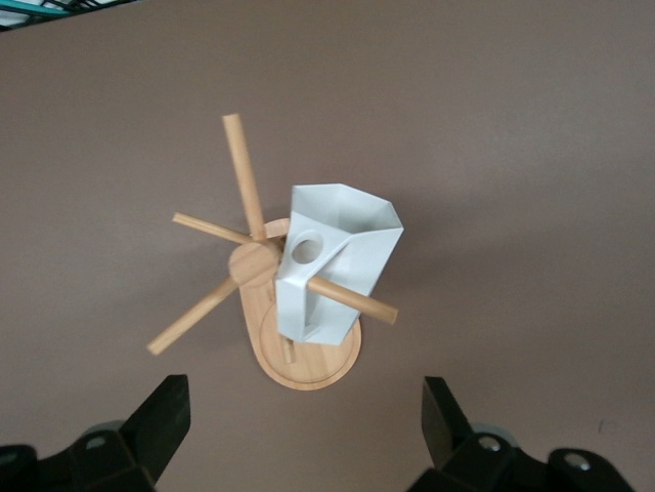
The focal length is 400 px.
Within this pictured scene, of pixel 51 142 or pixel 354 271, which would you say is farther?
pixel 51 142

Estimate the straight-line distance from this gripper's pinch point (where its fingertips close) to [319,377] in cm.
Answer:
35.3

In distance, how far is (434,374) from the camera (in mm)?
520

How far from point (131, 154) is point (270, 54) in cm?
21.0

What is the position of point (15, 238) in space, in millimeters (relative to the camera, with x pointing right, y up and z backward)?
(-384, 15, -479)

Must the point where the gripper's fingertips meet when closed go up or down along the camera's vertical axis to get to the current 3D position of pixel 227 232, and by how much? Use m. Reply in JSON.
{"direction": "up", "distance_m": 0.079}

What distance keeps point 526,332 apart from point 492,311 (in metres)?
0.056

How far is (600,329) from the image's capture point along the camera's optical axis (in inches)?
20.89

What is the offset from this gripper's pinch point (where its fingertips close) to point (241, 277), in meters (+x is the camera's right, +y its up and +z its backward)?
(-0.038, 0.048, -0.048)

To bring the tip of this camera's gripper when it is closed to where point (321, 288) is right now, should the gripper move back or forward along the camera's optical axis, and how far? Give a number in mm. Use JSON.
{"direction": "forward", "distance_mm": 70}

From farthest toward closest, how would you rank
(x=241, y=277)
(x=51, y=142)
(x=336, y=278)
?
(x=51, y=142) → (x=336, y=278) → (x=241, y=277)

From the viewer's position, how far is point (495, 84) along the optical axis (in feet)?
1.661

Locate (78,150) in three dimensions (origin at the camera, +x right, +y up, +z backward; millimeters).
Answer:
(-307, 122, -478)

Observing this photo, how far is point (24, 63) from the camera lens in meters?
0.469

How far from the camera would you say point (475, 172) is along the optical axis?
511 millimetres

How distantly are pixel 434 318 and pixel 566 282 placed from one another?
18.5 centimetres

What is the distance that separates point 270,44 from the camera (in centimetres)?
48.6

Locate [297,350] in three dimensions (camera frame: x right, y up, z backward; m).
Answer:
(-0.042, -0.126, -0.501)

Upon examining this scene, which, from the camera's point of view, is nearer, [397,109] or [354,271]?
[354,271]

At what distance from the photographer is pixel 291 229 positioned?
25.2cm

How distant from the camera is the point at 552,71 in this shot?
51.0 centimetres

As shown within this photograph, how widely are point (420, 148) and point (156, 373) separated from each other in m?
0.441

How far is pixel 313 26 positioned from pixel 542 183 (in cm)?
35.6

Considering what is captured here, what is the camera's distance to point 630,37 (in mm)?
513

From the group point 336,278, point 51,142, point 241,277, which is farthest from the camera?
point 51,142

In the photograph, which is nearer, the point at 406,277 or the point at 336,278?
the point at 336,278

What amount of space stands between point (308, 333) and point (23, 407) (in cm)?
44.3
